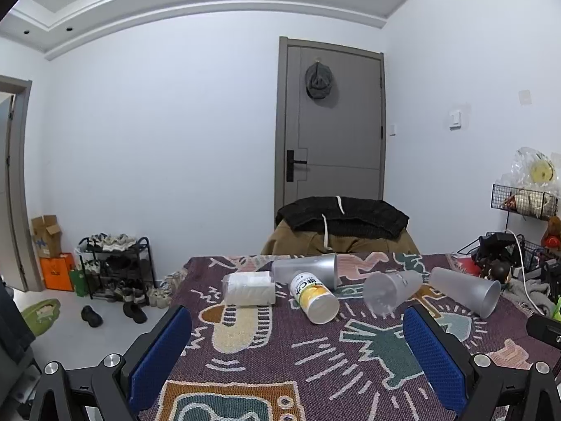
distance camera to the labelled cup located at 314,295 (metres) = 0.438
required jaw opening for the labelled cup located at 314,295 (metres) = 0.061
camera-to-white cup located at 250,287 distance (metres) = 0.480
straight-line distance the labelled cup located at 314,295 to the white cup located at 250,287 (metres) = 0.129
